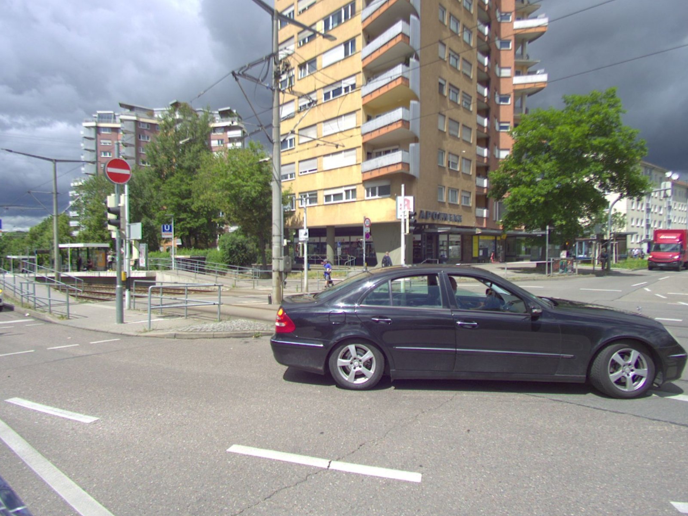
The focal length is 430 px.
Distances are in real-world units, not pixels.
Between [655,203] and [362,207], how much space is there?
246 ft

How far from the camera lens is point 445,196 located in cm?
3537

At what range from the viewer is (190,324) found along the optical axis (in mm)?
9970

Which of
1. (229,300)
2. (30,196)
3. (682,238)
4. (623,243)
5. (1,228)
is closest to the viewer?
(229,300)

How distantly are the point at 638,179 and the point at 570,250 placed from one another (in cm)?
2307

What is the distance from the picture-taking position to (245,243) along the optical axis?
142 feet

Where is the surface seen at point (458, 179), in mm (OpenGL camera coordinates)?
(9702, 6515, -37102)

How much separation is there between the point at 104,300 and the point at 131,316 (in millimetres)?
7808

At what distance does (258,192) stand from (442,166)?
50.4 feet

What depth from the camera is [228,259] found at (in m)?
43.2

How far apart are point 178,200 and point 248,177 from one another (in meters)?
28.2

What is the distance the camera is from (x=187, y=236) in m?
66.1

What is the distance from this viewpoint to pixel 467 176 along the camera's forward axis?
1514 inches

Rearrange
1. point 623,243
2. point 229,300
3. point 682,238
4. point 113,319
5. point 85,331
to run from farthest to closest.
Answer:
point 623,243 > point 682,238 > point 229,300 > point 113,319 > point 85,331

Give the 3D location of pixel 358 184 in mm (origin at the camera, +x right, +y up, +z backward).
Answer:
(1062, 5489, -33144)

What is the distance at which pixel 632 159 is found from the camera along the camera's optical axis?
80.5 feet

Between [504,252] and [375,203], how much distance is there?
2113cm

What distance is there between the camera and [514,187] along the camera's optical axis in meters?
28.4

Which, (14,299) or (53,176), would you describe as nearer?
(14,299)

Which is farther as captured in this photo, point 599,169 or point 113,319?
point 599,169

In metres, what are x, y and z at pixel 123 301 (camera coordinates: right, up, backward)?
(-8.81, -1.69, -16.80)

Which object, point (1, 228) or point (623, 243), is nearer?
point (1, 228)

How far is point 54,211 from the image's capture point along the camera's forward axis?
32.3m
